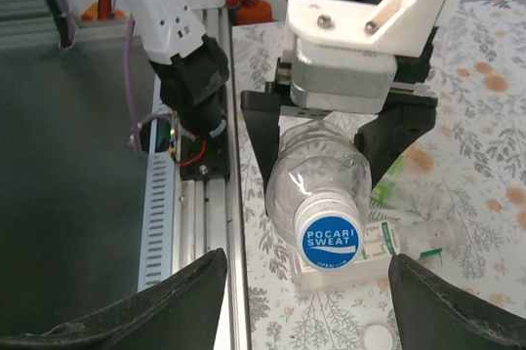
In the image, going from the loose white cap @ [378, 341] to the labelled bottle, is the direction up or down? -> up
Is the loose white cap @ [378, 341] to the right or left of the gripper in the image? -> right
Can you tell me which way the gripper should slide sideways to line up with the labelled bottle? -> right
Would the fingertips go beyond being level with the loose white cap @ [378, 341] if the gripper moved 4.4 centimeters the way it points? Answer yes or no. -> no
